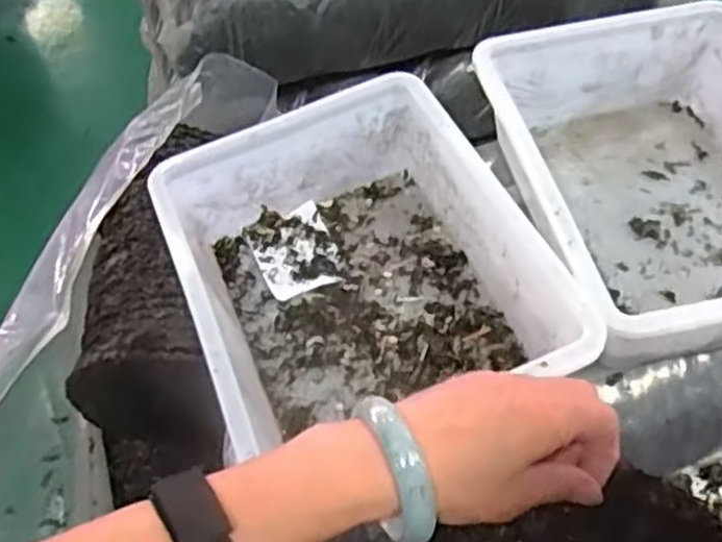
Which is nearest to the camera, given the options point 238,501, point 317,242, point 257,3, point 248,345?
point 238,501

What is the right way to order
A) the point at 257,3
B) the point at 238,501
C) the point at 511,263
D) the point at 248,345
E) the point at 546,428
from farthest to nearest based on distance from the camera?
the point at 257,3
the point at 248,345
the point at 511,263
the point at 546,428
the point at 238,501

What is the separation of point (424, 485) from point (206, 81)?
0.766 m

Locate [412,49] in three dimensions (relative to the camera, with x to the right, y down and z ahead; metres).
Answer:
(0.083, -0.359, 1.265)

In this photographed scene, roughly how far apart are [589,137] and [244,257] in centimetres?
39.4

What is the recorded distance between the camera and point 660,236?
75.7cm

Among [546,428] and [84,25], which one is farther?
[84,25]

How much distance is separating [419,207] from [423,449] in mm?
465

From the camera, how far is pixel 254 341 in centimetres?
73.7

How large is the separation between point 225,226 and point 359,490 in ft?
1.669

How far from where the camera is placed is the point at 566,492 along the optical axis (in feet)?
1.307

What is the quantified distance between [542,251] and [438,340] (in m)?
0.134

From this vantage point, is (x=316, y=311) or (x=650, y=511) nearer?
(x=650, y=511)

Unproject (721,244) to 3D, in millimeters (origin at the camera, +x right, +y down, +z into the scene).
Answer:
(346, -25, 749)

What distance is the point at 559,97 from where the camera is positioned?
84.6 cm

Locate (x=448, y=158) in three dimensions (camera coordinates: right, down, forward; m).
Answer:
(0.080, -0.102, 0.712)

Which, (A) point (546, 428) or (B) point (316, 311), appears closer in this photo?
(A) point (546, 428)

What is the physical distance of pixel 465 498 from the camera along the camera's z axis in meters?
0.365

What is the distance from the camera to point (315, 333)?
72.4 cm

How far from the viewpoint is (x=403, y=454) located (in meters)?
0.353

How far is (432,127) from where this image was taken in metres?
0.732

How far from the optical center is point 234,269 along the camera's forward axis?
31.14 inches

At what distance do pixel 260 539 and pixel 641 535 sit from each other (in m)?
0.196
